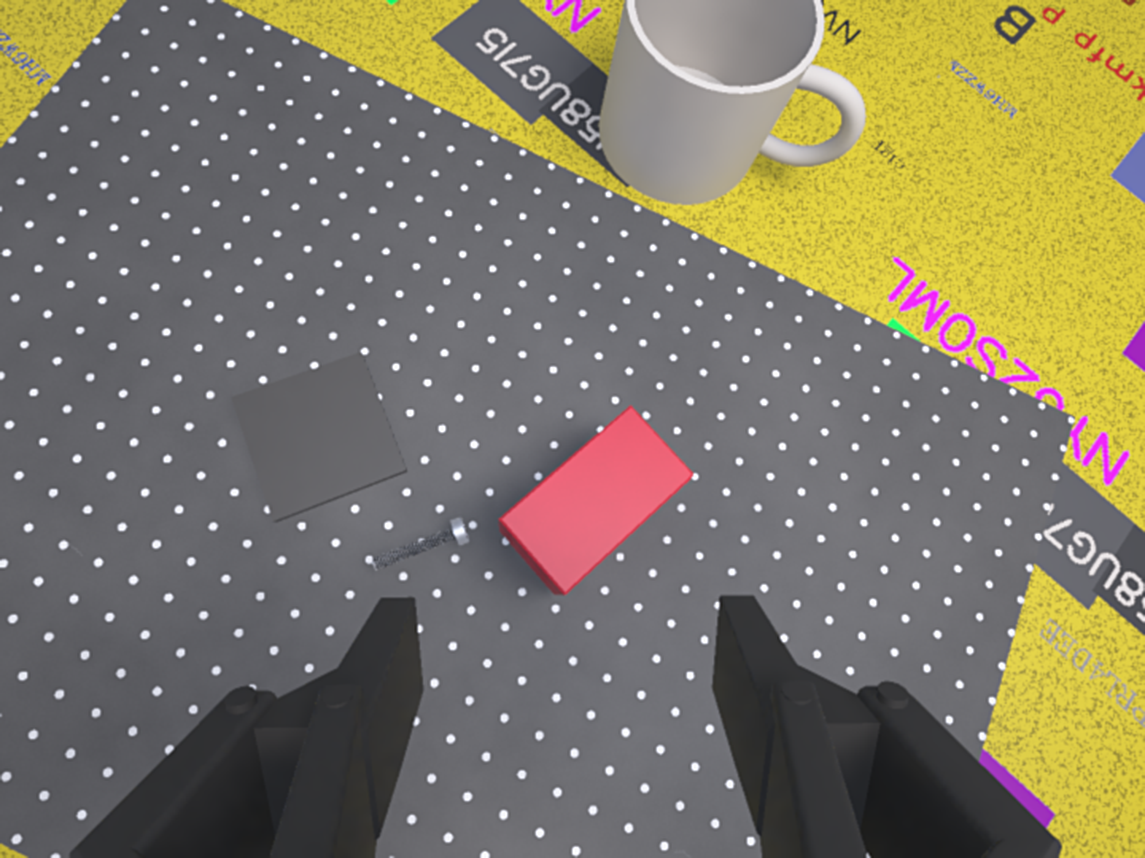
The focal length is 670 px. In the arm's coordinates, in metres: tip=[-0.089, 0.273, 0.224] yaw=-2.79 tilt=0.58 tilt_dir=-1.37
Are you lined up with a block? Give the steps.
Block: at (593, 501)
Spot straight below the gripper: (533, 617)
Error right in the picture ~ 0.020 m
Error up in the picture ~ 0.044 m
Picture right, in the arm's axes = (cos(yaw), sin(yaw)) = (cos(-2.79), sin(-2.79)) = (-0.939, -0.344)
Picture up, in the arm's axes = (-sin(yaw), cos(yaw)) = (0.344, -0.939)
Move = error right * picture right + error up * picture up = 0.020 * (-0.939, -0.344) + 0.044 * (0.344, -0.939) = (-0.004, -0.048) m
New position = tip + move = (-0.089, 0.273) + (-0.004, -0.048) = (-0.093, 0.225) m
Distance to move = sqrt((-0.004)**2 + (-0.048)**2) = 0.048 m
Lined up (within 0.02 m)? 0.048 >= 0.02, so no
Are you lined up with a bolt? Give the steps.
Bolt: at (423, 545)
Spot straight below the gripper: (533, 617)
Error right in the picture ~ -0.047 m
Error up in the picture ~ 0.030 m
Picture right, in the arm's axes = (cos(yaw), sin(yaw)) = (cos(-2.79), sin(-2.79)) = (-0.939, -0.344)
Picture up, in the arm's axes = (-sin(yaw), cos(yaw)) = (0.344, -0.939)
Move = error right * picture right + error up * picture up = -0.047 * (-0.939, -0.344) + 0.030 * (0.344, -0.939) = (0.054, -0.012) m
New position = tip + move = (-0.089, 0.273) + (0.054, -0.012) = (-0.035, 0.261) m
Distance to move = sqrt(0.054**2 + (-0.012)**2) = 0.055 m
Lined up (within 0.02 m)? 0.055 >= 0.02, so no
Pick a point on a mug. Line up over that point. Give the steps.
Mug: at (705, 123)
Spot straight below the gripper: (533, 617)
Error right in the picture ~ 0.069 m
Error up in the picture ~ 0.203 m
Picture right, in the arm's axes = (cos(yaw), sin(yaw)) = (cos(-2.79), sin(-2.79)) = (-0.939, -0.344)
Picture up, in the arm's axes = (-sin(yaw), cos(yaw)) = (0.344, -0.939)
Move = error right * picture right + error up * picture up = 0.069 * (-0.939, -0.344) + 0.203 * (0.344, -0.939) = (0.005, -0.214) m
New position = tip + move = (-0.089, 0.273) + (0.005, -0.214) = (-0.084, 0.059) m
Distance to move = sqrt(0.005**2 + (-0.214)**2) = 0.214 m
Lined up before the move (within 0.02 m)? 0.214 >= 0.02, so no
